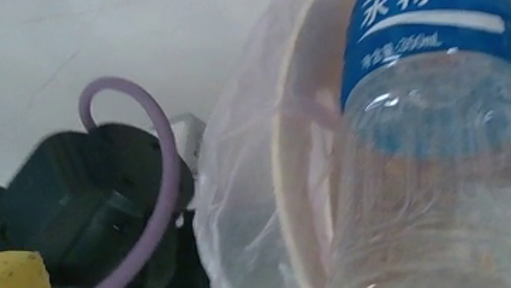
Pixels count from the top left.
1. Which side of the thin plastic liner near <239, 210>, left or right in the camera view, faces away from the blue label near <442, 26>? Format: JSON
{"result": "left"}
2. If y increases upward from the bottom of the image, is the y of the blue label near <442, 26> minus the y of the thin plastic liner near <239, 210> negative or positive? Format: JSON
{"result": "positive"}
